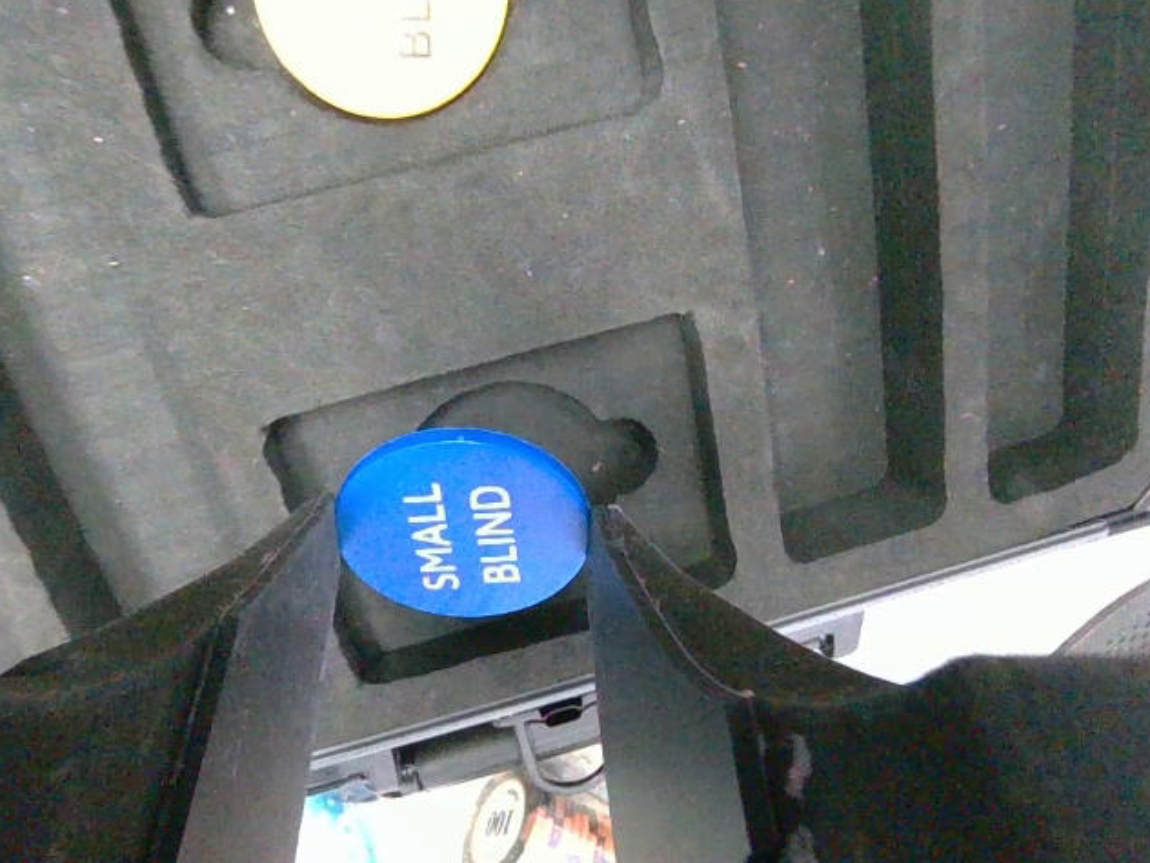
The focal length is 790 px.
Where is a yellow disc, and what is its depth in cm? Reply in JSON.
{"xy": [384, 51], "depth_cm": 15.2}
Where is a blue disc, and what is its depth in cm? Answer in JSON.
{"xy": [464, 512], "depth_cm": 14.3}
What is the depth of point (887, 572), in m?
0.188
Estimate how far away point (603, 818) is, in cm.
24.4
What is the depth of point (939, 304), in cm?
16.8
